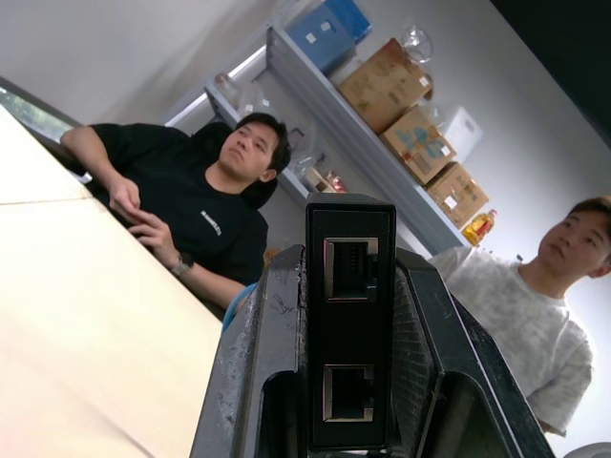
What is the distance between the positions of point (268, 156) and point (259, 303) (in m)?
1.110

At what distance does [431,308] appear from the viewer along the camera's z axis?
2.70 inches

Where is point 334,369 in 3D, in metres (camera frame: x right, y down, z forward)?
(0.006, 0.031, 0.084)

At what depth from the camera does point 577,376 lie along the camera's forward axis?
95.0 cm

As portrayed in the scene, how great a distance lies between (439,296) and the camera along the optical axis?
2.83 inches

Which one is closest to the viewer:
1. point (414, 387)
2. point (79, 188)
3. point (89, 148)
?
point (414, 387)

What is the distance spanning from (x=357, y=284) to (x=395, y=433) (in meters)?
0.031

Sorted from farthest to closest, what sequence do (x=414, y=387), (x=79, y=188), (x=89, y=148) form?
(x=89, y=148) → (x=79, y=188) → (x=414, y=387)

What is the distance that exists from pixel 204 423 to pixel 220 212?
3.509 ft

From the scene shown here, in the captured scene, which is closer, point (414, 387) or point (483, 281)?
point (414, 387)

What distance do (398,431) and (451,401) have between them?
0.066ft

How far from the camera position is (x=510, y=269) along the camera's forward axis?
41.74 inches

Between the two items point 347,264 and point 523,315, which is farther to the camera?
point 523,315

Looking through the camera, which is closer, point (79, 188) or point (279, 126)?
point (79, 188)

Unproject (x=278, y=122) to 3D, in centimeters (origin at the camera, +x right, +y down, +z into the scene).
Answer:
(-8.4, -33.6, 116.3)

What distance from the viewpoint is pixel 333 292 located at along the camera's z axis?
8.2 centimetres

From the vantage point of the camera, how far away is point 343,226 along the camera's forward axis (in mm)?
81

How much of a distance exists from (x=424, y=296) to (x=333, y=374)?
0.029 meters

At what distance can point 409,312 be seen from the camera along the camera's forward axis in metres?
0.072

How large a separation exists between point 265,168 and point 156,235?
439mm

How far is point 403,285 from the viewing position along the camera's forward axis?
0.079 meters

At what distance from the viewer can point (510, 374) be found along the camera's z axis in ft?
0.198

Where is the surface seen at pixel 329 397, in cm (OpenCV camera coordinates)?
(0.5, 3.7, 8.2)
